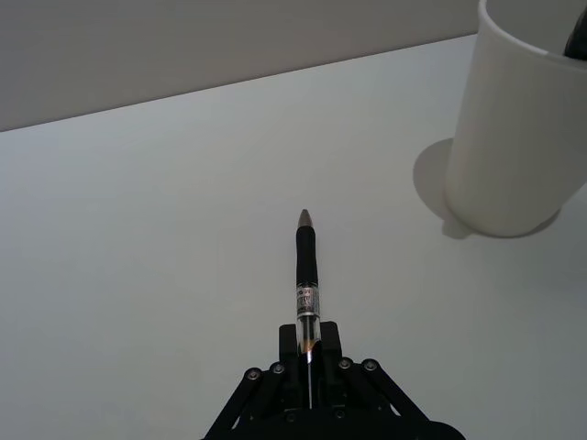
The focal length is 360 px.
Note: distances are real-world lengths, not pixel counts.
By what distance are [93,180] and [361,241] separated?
0.193m

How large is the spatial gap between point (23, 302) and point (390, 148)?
0.251m

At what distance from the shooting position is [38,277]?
8.24 inches

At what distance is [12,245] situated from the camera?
223 mm

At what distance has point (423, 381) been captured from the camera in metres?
0.167

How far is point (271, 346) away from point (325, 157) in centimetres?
13.9

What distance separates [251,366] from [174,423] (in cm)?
4.1

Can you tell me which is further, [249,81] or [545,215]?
[249,81]

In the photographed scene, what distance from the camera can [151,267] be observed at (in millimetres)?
212

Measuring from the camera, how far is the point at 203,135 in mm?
284

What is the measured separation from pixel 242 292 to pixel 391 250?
8.9 cm

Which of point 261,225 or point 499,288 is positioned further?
point 261,225

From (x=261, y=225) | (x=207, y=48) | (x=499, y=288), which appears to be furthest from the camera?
(x=207, y=48)

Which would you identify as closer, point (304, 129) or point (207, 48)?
point (304, 129)

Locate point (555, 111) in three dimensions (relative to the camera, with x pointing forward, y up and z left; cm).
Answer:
(13.9, 4.0, -10.1)

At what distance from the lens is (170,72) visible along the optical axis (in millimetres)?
315

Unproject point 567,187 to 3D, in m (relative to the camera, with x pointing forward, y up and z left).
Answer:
(0.175, 0.013, -0.133)

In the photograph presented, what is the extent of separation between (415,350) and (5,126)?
0.357 metres

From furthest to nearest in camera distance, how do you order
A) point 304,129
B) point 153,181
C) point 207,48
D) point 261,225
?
point 207,48, point 304,129, point 153,181, point 261,225

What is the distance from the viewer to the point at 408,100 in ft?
0.997

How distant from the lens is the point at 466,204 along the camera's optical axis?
20.8cm

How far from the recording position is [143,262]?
21.4 cm

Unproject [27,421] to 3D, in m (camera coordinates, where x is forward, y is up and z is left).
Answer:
(0.164, -0.094, 0.122)
